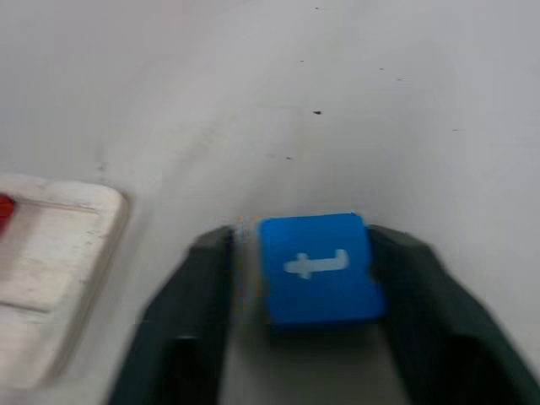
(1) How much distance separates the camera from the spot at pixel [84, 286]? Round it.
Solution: 0.09m.
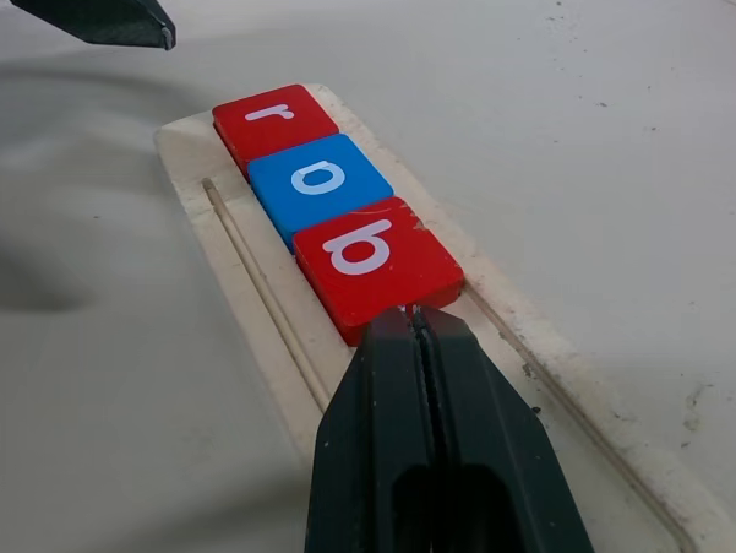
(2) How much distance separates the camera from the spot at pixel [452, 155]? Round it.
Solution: 0.15m.
